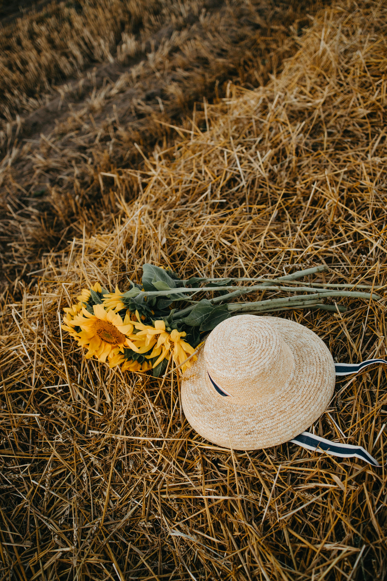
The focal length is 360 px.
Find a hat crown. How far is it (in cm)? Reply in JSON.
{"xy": [248, 358], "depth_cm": 77.7}
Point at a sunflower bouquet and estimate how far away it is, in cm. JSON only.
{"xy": [171, 326], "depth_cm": 87.9}
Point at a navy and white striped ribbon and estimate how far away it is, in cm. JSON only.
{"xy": [333, 448], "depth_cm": 82.2}
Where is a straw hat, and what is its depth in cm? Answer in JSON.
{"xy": [257, 382], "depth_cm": 78.9}
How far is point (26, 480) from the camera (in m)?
0.956
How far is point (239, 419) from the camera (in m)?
0.848
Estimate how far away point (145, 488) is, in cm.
90.4
